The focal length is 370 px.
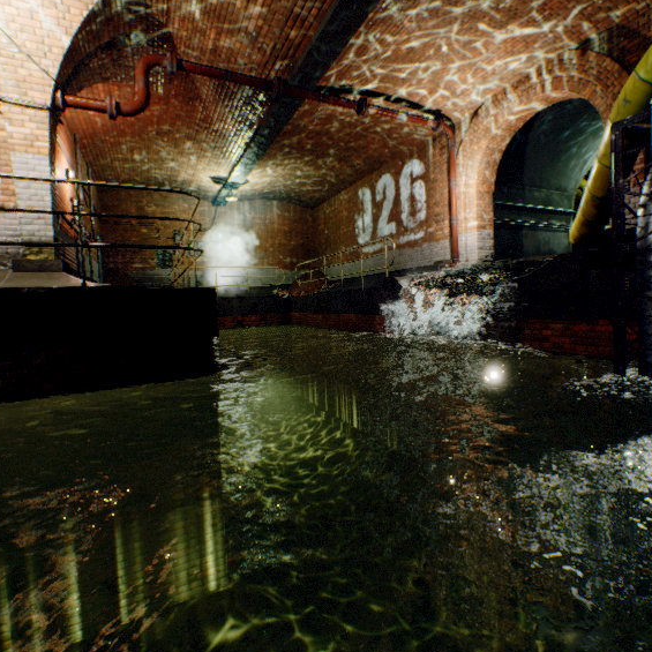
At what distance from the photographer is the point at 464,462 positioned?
7796mm

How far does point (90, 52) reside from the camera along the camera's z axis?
6.27 m

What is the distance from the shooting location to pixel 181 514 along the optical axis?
5.16 metres

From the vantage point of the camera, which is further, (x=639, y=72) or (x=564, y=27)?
(x=564, y=27)

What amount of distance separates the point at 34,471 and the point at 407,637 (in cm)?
537

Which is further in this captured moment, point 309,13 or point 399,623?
point 309,13

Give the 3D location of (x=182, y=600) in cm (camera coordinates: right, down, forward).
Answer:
(-194, 374, 521)

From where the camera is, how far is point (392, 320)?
9417mm

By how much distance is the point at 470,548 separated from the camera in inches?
256

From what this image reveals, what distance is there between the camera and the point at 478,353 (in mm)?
7219

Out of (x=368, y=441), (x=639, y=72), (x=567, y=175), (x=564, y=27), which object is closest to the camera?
(x=639, y=72)

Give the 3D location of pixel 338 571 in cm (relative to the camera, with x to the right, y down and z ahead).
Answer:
(24, 434, 664)

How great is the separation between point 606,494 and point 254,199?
1656 centimetres

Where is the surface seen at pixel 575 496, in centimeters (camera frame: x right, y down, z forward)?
(378, 258, 551)

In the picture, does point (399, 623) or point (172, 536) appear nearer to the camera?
point (172, 536)

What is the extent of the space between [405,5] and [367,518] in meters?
9.74

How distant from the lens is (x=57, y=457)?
4537 millimetres

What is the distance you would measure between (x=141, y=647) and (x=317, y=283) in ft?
46.8

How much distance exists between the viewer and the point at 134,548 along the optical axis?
4930mm

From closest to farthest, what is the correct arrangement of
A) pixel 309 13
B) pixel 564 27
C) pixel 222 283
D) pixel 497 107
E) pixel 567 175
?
pixel 309 13 < pixel 564 27 < pixel 497 107 < pixel 567 175 < pixel 222 283

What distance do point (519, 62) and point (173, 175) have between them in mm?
11859

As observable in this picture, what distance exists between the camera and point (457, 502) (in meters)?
7.52

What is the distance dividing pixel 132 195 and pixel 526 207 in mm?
15018
